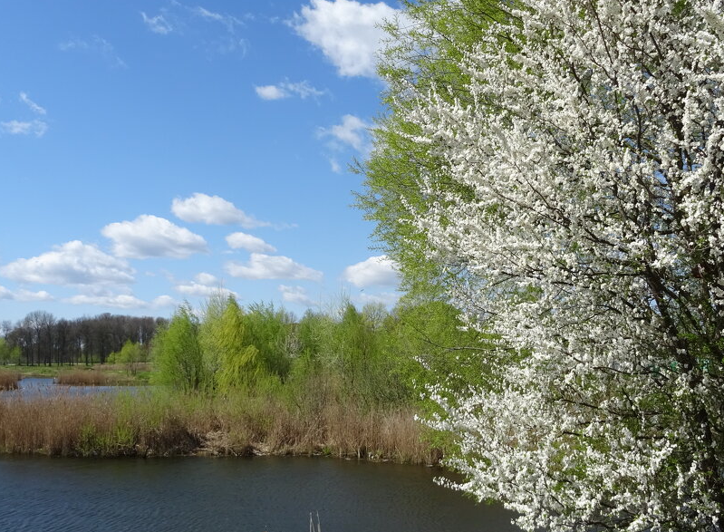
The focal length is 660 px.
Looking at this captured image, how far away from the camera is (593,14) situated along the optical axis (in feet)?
16.8

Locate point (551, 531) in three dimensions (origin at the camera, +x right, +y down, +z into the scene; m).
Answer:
(1.33, 1.87, 4.54)

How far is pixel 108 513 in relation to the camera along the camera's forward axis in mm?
13199

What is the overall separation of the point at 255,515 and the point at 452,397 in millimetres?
5749

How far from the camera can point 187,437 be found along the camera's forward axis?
2124cm

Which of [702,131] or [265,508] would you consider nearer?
[702,131]

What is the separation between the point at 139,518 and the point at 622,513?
1058 cm

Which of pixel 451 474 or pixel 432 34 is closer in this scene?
pixel 432 34

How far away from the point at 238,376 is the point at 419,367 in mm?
15005

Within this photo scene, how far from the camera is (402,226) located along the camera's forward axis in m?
11.4

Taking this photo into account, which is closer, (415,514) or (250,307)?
(415,514)

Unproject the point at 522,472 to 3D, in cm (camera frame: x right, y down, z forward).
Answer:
(110, 142, 445)

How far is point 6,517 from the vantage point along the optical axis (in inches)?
510

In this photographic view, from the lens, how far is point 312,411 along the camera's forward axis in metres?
21.8

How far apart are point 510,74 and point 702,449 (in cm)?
331

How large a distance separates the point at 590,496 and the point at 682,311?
1504 mm

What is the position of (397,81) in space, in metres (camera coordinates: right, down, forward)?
(0.65, -3.35, 11.95)

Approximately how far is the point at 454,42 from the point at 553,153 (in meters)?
6.25

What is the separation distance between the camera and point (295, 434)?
68.1 ft

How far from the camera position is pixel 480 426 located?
17.1 ft

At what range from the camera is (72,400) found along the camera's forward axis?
69.1ft

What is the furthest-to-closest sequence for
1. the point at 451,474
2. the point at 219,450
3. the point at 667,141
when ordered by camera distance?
the point at 219,450, the point at 451,474, the point at 667,141

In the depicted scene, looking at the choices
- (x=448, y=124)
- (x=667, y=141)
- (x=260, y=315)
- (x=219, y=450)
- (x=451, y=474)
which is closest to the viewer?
(x=667, y=141)
